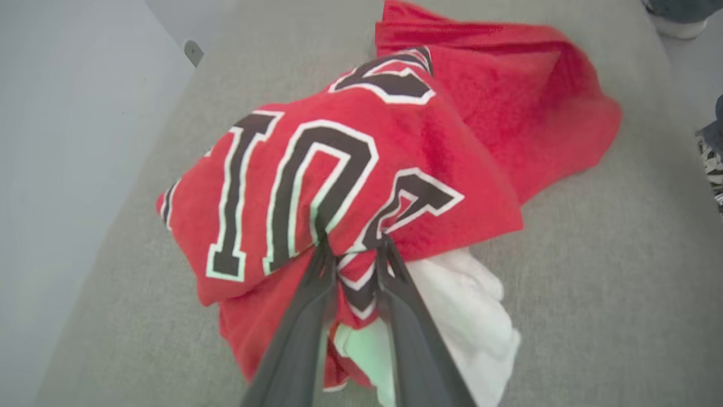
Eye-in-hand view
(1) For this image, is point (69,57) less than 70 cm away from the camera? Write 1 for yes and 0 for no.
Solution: 1
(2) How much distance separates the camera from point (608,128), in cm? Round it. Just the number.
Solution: 21
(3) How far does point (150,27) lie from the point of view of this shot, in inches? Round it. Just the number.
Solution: 16
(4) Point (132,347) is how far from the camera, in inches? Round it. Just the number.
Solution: 7
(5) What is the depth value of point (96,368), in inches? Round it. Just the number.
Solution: 7
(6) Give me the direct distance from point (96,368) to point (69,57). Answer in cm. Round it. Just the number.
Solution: 37
